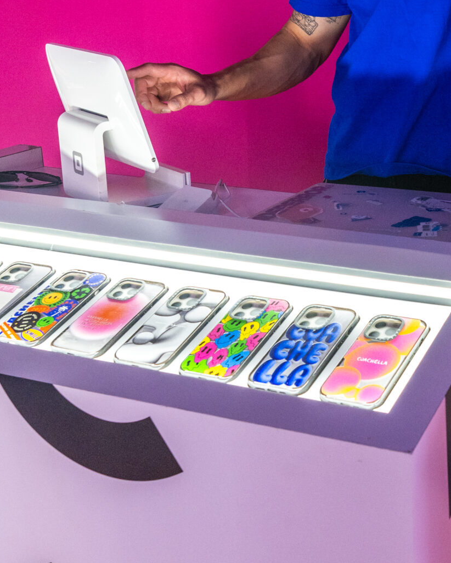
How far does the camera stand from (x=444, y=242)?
1470 millimetres

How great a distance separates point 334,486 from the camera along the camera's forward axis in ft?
3.82

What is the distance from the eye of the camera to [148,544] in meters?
1.34

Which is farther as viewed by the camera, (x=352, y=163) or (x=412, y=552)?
(x=352, y=163)

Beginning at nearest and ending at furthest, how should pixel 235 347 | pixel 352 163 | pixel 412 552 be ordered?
pixel 412 552, pixel 235 347, pixel 352 163

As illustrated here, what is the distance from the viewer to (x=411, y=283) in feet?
4.53

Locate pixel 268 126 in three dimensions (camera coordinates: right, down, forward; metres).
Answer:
(0.12, -0.42, 2.96)

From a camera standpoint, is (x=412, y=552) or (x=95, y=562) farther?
(x=95, y=562)

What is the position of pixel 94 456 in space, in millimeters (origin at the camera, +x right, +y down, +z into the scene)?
(-161, 216, 1345)

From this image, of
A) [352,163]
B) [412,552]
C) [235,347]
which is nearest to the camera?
[412,552]

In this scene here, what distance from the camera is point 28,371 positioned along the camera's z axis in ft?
4.48

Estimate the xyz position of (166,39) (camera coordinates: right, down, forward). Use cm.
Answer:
(-16, -67, 304)

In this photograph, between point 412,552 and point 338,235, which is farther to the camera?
point 338,235

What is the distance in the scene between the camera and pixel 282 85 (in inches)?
94.7

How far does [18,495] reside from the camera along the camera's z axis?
1.44 meters

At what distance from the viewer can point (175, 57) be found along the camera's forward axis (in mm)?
3048

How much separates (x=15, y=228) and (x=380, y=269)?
0.63m

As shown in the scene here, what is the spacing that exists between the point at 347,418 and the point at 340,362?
137 millimetres

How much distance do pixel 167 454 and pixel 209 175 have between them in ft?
6.24

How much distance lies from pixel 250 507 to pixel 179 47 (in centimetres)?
201

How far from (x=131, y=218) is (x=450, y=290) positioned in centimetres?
53

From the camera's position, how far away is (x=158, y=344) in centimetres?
139

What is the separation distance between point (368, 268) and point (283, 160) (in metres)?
1.59
